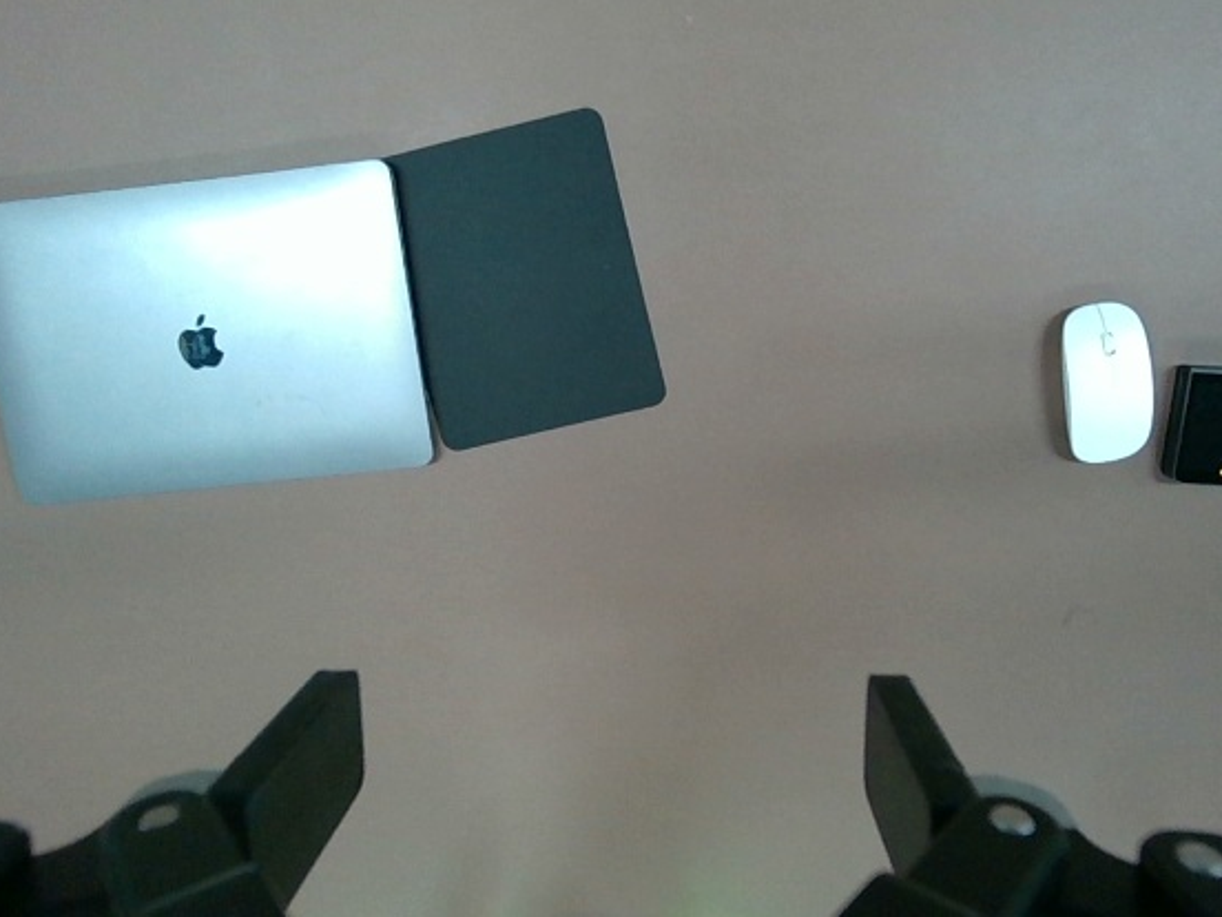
Input: Which edge of the image, right or left, should be trimmed inward to remove the silver laptop located at column 189, row 335 while keeping the white mouse located at column 1105, row 335?
Output: left
Input: To stop the white mouse located at column 1105, row 335 from being pushed sideways into the silver laptop located at column 189, row 335, which side of the white mouse located at column 1105, row 335 should a stopper go on, left or right, as the camera sees it?
Output: left
Input: To describe the silver laptop located at column 189, row 335 compared to the white mouse located at column 1105, row 335 in real life, which word is inaccurate, smaller or bigger?
Output: smaller
Input: If each had a box made to fit it snugly and you swapped their boxes, which would rattle around loosely, the silver laptop located at column 189, row 335 or the white mouse located at column 1105, row 335?
Output: the white mouse
